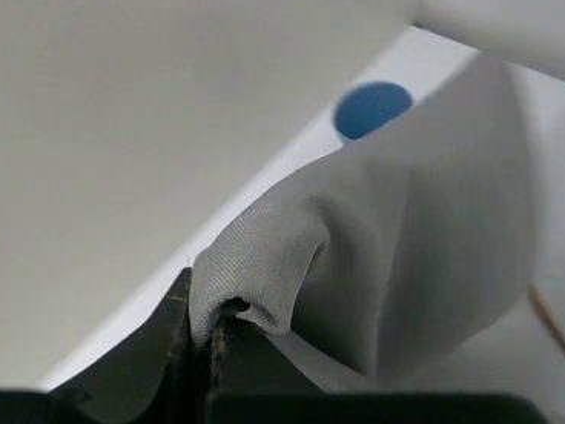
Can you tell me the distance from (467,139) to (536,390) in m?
0.405

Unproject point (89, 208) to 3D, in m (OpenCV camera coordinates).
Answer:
(-0.209, -0.004, 0.640)

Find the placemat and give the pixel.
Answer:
[416, 235]

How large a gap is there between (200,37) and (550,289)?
0.436 meters

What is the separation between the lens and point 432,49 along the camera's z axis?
0.837 m

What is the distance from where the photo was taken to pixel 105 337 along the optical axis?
0.731 metres

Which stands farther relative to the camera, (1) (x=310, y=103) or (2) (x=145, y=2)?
(1) (x=310, y=103)

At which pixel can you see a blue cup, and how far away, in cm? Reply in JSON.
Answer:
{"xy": [372, 109], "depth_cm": 67.6}

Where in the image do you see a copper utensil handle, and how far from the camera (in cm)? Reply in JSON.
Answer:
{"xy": [550, 321], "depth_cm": 59.9}

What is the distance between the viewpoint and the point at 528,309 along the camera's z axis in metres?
0.613

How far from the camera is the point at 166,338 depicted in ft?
0.320

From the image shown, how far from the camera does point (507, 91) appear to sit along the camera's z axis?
0.875ft

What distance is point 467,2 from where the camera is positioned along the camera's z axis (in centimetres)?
81.1

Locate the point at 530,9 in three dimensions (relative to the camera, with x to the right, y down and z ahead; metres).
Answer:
(0.296, -0.242, 0.745)

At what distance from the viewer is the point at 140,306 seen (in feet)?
2.431

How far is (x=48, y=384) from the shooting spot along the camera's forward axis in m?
0.716

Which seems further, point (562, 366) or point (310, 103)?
point (310, 103)

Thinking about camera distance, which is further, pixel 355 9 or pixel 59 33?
pixel 355 9

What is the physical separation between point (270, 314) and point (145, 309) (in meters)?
0.649

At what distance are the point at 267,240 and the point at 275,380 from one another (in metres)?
0.048
